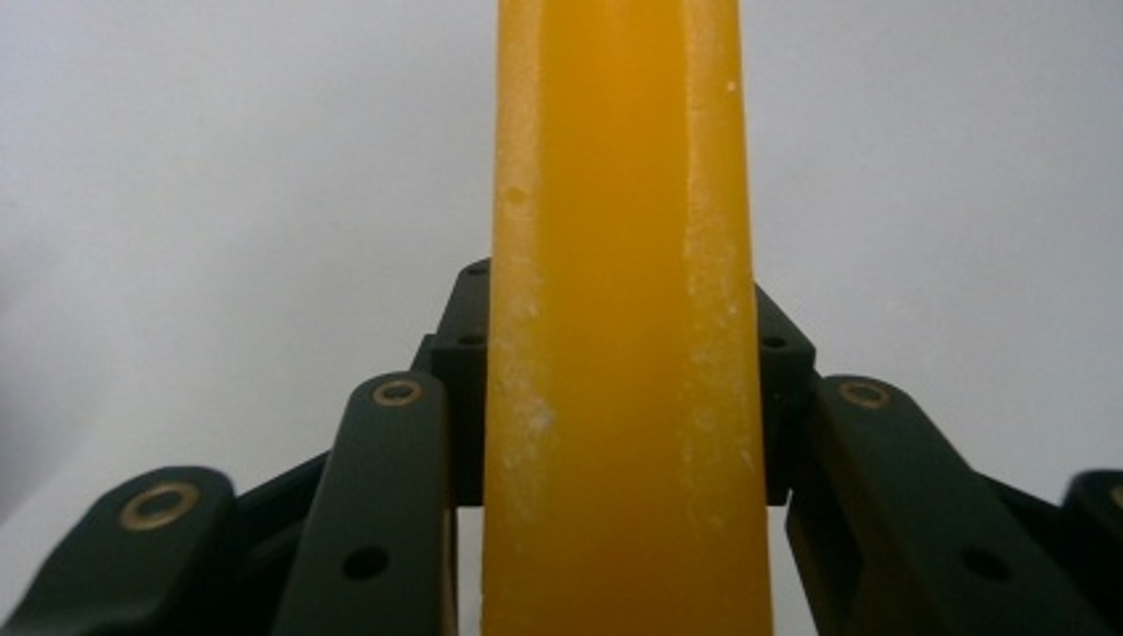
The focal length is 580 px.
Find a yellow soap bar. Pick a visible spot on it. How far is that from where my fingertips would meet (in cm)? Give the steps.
Where the fingertips would meet: at (587, 293), depth ~ 10.8 cm
Yellow soap bar: at (626, 533), depth ~ 6.8 cm
Ahead = object depth - fingertip depth = 6.8 - 10.8 = -4.0 cm
Right of the fingertips ~ 0.3 cm
Down from the fingertips ~ 3.0 cm
Distance = sqrt(ahead**2 + right**2 + down**2) = sqrt((-4.0)**2 + 0.3**2 + 3.0**2) = 5.0 cm
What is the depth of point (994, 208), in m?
0.197
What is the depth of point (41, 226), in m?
0.187
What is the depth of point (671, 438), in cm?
7.0
